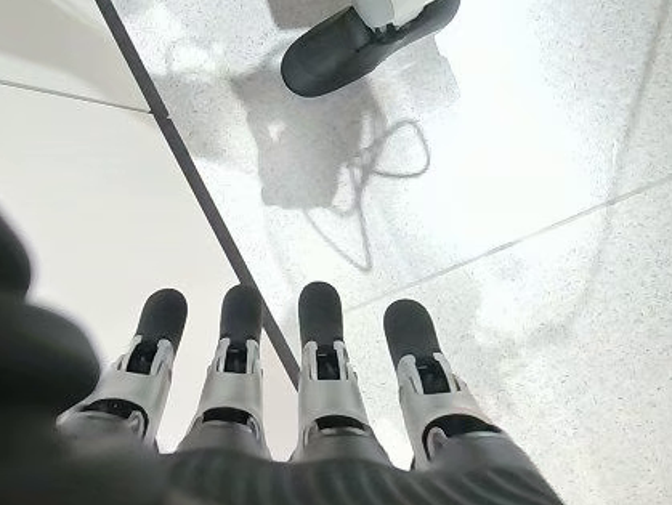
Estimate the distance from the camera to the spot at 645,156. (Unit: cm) 53.2 centimeters.
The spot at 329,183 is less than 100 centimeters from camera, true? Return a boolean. True
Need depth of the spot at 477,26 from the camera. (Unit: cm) 53.4 centimeters.
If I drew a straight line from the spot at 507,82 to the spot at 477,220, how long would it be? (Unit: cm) 13.5 centimeters.
